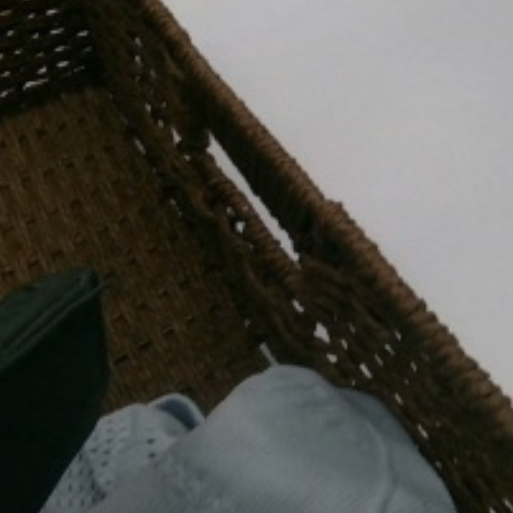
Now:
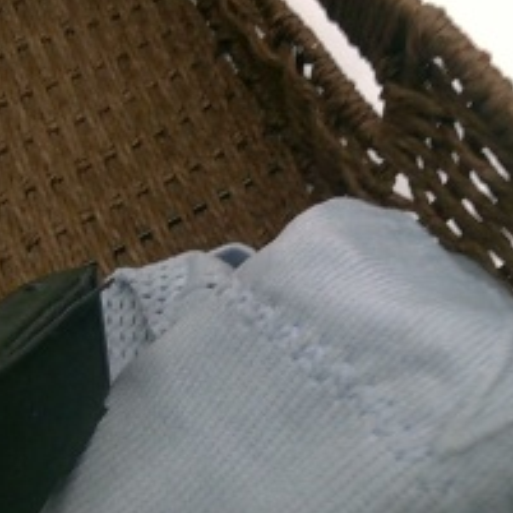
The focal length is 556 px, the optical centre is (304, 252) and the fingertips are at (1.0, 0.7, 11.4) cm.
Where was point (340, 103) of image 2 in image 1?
[267, 259]
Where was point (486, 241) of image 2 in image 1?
[389, 384]
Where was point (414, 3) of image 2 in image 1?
[318, 200]
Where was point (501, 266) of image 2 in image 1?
[403, 408]
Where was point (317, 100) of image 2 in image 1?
[248, 254]
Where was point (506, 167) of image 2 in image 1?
[397, 331]
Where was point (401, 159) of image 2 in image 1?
[318, 312]
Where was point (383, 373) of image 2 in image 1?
out of view
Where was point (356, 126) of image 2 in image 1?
[281, 279]
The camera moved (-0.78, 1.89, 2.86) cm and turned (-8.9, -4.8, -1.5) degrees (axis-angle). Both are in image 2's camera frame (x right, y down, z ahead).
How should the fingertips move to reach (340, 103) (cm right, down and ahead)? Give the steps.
Match in image 1: (267, 259)
Lens distortion: small
Corrected for the turn = (267, 259) rotated by (8.9, 4.8, 1.5) degrees = (315, 172)
Parallax in y = 172 - 103 = 69 px
Pixels from centre = 172 - 252 = -80 px
Depth = (focal length · move down - pixels from centre · move ahead) / parallax = (556 · 1.89 - (-80) · 2.86) / 69 = (1050.84 - (-228.8)) / 69 = 1279.64 / 69 = 18.5 cm
Right of the camera = (x - centre x) · depth / focal length = (340 - 304) · 18.5 / 556 = 1.2 cm
Down from the camera = (y - centre y) · depth / focal length = (103 - 252) · 18.5 / 556 = -5.0 cm
Offset = (right, down, depth) - fingertips = (1.2, -5.0, 18.5) - (1.0, 0.7, 11.4) = (0.2, -5.7, 7.1) cm
Would closing now pinch that exact spot? no
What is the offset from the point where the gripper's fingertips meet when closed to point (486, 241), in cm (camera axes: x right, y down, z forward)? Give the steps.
Match in image 1: (389, 384)
Lens distortion: small
Corrected for the turn = (389, 384) rotated by (8.9, 4.8, 1.5) degrees = (432, 299)
Parallax in y = 299 - 241 = 58 px
Pixels from centre = 299 - 252 = 47 px
Depth = (focal length · move down - pixels from centre · move ahead) / parallax = (556 · 1.89 - 47 · 2.86) / 58 = (1050.84 - 134.42) / 58 = 916.42 / 58 = 15.8 cm
Right of the camera = (x - centre x) · depth / focal length = (486 - 304) · 15.8 / 556 = 5.2 cm
Down from the camera = (y - centre y) · depth / focal length = (241 - 252) · 15.8 / 556 = -0.3 cm
Offset = (right, down, depth) - fingertips = (5.2, -0.3, 15.8) - (1.0, 0.7, 11.4) = (4.2, -1.0, 4.4) cm
Would closing now pinch that exact spot? no
